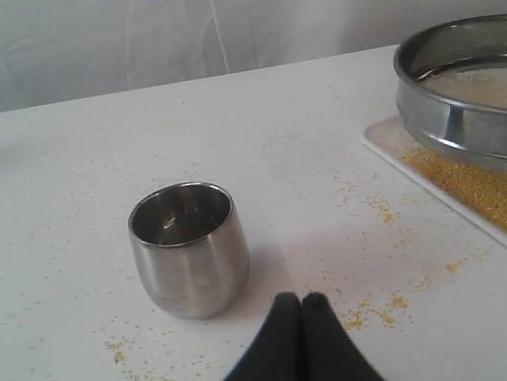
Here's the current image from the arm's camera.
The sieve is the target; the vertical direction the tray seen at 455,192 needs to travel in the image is up.
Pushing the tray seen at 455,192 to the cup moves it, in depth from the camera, closer
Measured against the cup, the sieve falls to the right in the image.
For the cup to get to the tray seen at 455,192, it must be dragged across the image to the right.
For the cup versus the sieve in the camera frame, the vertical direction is down.
